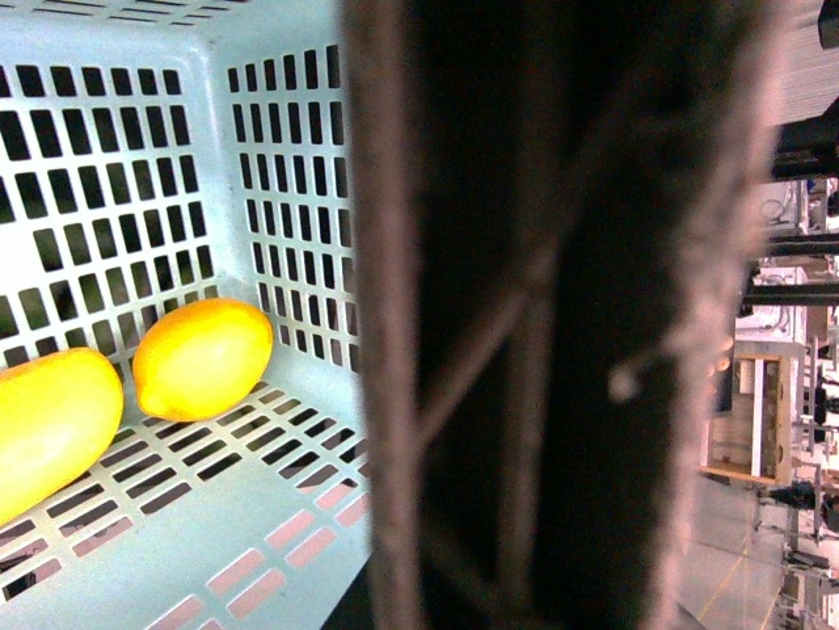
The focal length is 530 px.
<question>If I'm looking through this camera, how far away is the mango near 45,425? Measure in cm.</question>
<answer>~23.7 cm</answer>
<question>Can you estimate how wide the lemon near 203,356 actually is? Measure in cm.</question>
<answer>~7.7 cm</answer>
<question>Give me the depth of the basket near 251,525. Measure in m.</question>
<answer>~0.256 m</answer>
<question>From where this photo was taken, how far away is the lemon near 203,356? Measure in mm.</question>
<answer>~286 mm</answer>
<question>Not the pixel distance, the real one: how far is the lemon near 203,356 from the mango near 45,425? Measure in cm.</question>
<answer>~7.8 cm</answer>
